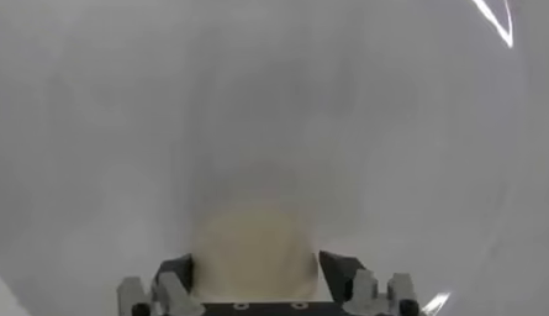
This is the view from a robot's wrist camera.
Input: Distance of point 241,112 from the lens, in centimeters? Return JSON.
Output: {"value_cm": 22.9}
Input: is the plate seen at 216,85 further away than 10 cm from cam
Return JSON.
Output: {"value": true}
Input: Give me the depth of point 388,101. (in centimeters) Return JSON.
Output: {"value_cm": 25.3}
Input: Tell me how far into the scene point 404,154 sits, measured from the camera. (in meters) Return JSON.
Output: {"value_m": 0.260}
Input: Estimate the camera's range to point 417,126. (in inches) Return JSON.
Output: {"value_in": 10.2}
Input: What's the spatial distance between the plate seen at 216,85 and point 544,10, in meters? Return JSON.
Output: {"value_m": 0.224}
